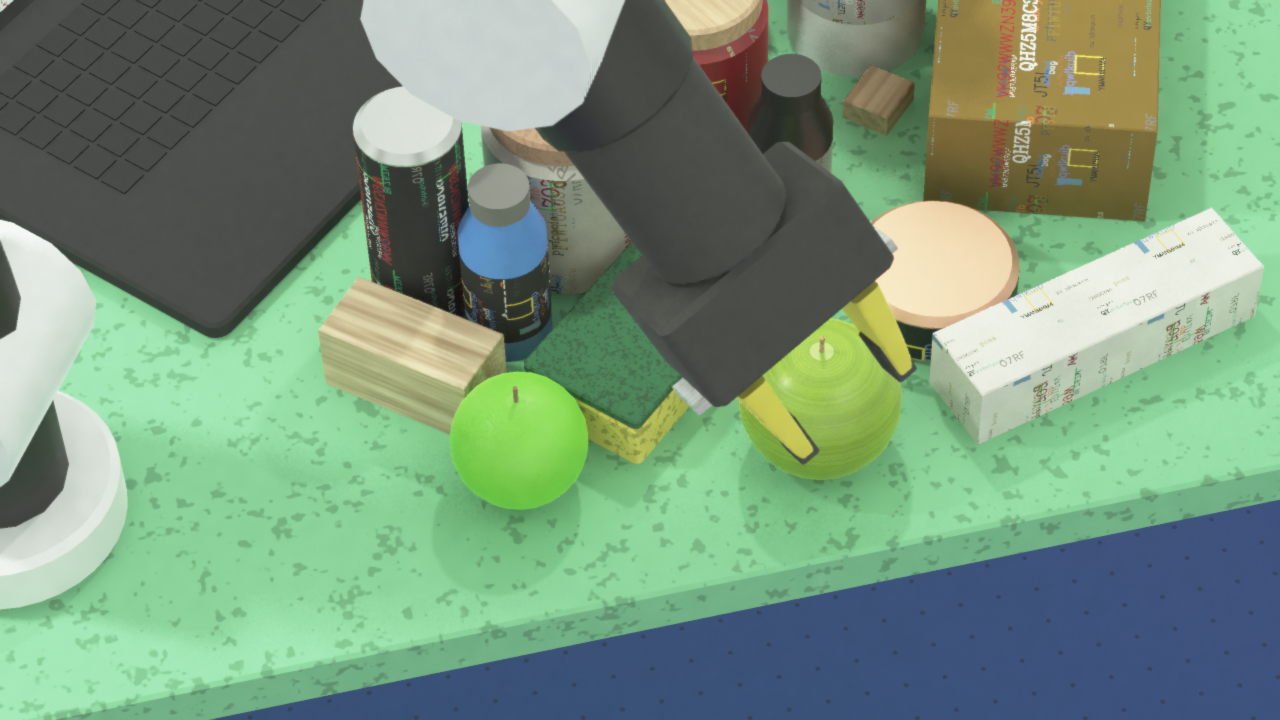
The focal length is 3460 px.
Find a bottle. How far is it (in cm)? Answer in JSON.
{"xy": [505, 260], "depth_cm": 169.9}
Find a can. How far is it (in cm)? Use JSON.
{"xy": [944, 268], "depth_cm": 174.6}
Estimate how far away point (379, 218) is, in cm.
170.7
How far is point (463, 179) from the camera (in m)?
1.706
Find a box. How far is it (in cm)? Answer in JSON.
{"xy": [1094, 325], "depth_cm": 171.3}
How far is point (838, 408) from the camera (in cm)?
165.4
